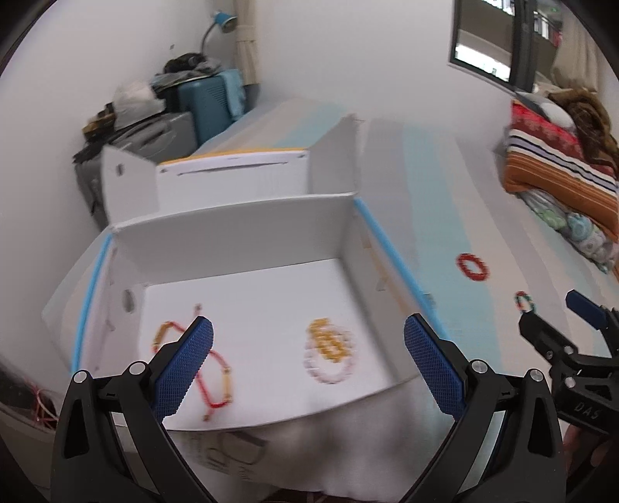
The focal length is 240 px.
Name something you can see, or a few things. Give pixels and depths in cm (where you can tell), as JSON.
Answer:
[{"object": "pale pink bead bracelet", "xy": [330, 378]}, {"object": "white cardboard box", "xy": [252, 228], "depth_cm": 30.0}]

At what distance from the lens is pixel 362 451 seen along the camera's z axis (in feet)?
0.617

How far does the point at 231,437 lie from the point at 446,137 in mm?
1329

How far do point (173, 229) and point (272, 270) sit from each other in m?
0.158

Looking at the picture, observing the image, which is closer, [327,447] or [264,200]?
[327,447]

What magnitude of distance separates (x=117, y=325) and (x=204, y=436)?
16.5 centimetres

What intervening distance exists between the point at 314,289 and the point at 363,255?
0.086 metres

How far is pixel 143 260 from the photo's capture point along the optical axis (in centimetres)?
27.9

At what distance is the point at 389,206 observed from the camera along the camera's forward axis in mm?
517

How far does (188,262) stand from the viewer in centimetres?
30.8

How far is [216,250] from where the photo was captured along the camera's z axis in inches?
12.10

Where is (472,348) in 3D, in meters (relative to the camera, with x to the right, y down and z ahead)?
(0.245, 0.139, 0.269)

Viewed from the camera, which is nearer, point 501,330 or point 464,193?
point 501,330

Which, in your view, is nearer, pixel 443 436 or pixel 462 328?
pixel 443 436

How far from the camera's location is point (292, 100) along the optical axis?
40.53 inches

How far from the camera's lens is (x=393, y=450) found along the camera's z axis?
18.6 centimetres

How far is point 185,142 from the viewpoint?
2.432 ft

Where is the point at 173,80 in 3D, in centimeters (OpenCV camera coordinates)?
(-52.1, -67.3, 62.6)
